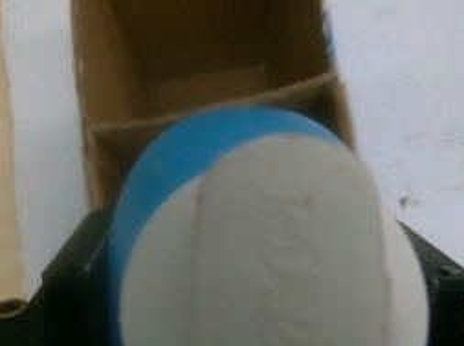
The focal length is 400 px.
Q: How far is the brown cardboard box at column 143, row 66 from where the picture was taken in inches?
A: 11.4 inches
